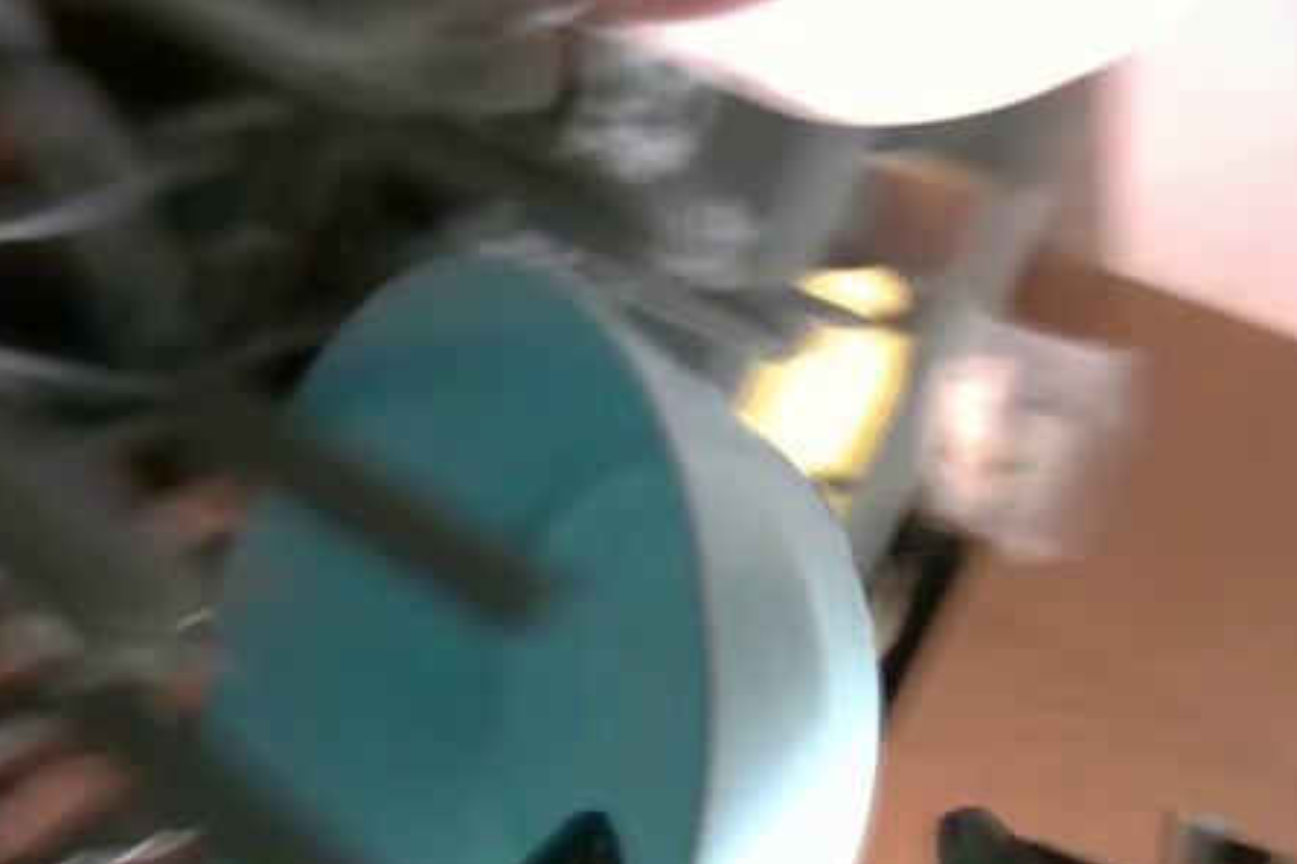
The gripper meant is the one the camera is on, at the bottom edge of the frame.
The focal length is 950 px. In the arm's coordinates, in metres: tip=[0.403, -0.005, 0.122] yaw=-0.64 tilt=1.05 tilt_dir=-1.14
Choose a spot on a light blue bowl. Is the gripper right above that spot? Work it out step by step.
Light blue bowl: pixel (446, 728)
Spot straight below the gripper: (62, 388)
Error right in the image ≈ 0.000 m
Error up in the image ≈ -0.034 m
Image right, in the arm's axes = (cos(yaw), sin(yaw)) = (cos(-0.64), sin(-0.64)) = (0.802, -0.597)
Image up, in the arm's axes = (-sin(yaw), cos(yaw)) = (0.597, 0.802)
Move = error right × image right + error up × image up = 0.000 × (0.802, -0.597) + (-0.034) × (0.597, 0.802) = (-0.020, -0.027) m
Goal = tip + move = (0.403, -0.005) + (-0.020, -0.027) = (0.383, -0.032) m
Distance to move = √((-0.020)² + (-0.027)²) = 0.034 m
Lined up (within 0.02 m)? 0.034 ≥ 0.02, so no
